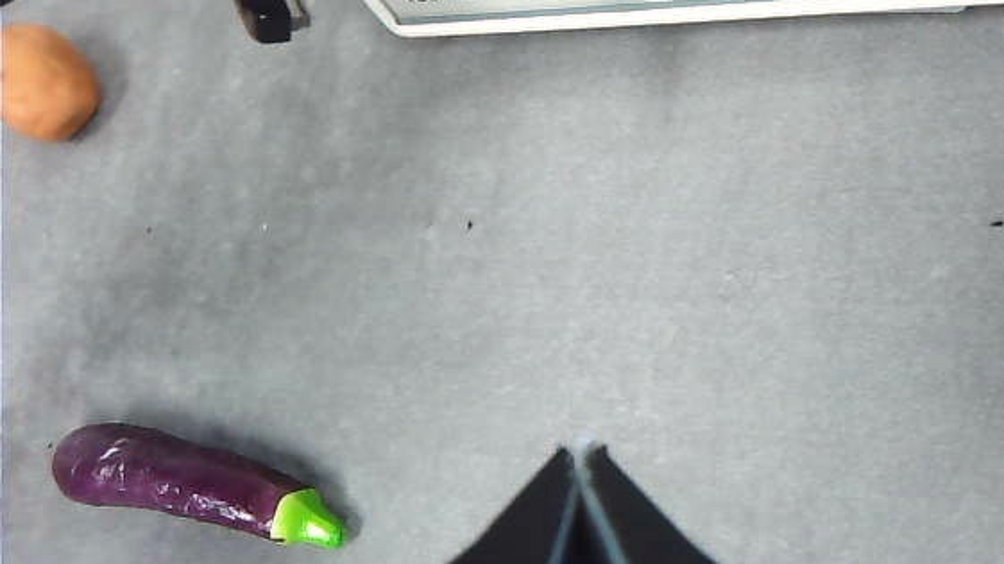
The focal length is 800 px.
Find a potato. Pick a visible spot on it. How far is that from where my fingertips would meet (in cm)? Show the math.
Where the fingertips would meet: at (586, 464), depth ≈ 13.4 cm
Potato: at (45, 81), depth ≈ 50.2 cm
Ahead = object depth - fingertip depth = 50.2 - 13.4 = 36.8 cm
Right of the fingertips ≈ -33.6 cm
Down from the fingertips ≈ -16.7 cm
Straight-line distance = sqrt(ahead^2 + right^2 + down^2) = sqrt(36.8^2 + (-33.6)^2 + (-16.7)^2) = 52.6 cm
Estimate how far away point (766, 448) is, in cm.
34.3
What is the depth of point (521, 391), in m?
0.39
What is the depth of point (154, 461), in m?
0.39
